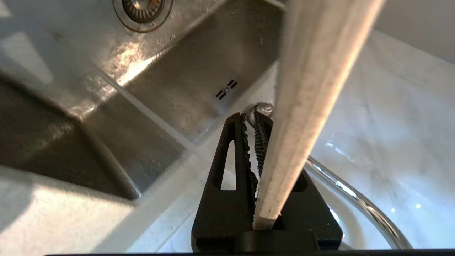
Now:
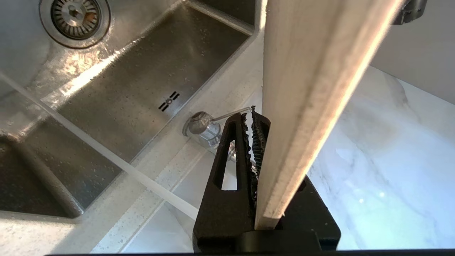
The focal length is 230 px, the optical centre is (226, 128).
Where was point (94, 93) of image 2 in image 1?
[152, 78]
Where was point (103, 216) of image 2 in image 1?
[157, 201]
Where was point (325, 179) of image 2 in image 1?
[388, 184]
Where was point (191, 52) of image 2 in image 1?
[249, 39]
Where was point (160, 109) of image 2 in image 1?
[217, 97]
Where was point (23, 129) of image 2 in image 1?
[87, 110]
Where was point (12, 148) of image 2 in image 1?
[78, 128]
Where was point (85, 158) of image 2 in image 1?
[142, 142]
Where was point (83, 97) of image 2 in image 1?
[141, 82]
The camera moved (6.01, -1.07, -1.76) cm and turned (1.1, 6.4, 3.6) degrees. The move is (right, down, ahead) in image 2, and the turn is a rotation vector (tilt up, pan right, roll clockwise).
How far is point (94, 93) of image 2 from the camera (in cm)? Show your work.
Same point in image 1: (152, 78)
Lens distortion: small
Without the rotation = (152, 78) rotated by (-1.1, -6.4, -3.6) degrees = (120, 86)
Parallax in x = 120 - 94 = 26 px
Pixels from centre = 120 - 226 = -106 px
Depth = (focal length · move right - pixels from centre · move ahead) / parallax = (230 · 6.01 - (-106) · (-1.76)) / 26 = (1382.3 - 186.56) / 26 = 1195.74 / 26 = 46.0 cm
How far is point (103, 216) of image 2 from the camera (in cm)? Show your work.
Same point in image 1: (157, 201)
Lens distortion: small
Without the rotation = (157, 201) rotated by (-1.1, -6.4, -3.6) degrees = (133, 214)
Parallax in x = 133 - 103 = 30 px
Pixels from centre = 133 - 226 = -93 px
Depth = (focal length · move right - pixels from centre · move ahead) / parallax = (230 · 6.01 - (-93) · (-1.76)) / 30 = (1382.3 - 163.68) / 30 = 1218.62 / 30 = 40.6 cm
